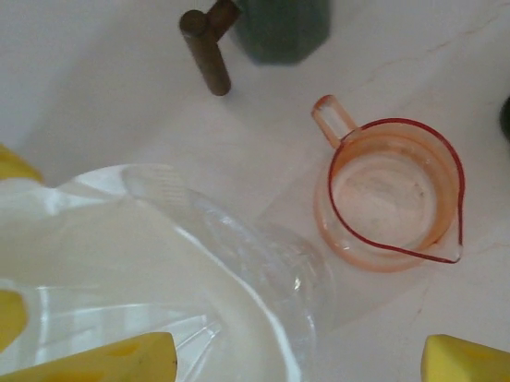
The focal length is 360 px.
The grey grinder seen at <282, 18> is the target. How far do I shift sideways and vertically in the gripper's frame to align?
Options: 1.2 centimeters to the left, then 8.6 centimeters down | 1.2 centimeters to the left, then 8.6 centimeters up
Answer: 1.2 centimeters to the left, then 8.6 centimeters up
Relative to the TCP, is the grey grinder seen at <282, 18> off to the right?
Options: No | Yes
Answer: No
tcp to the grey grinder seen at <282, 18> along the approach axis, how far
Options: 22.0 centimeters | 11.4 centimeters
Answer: 22.0 centimeters
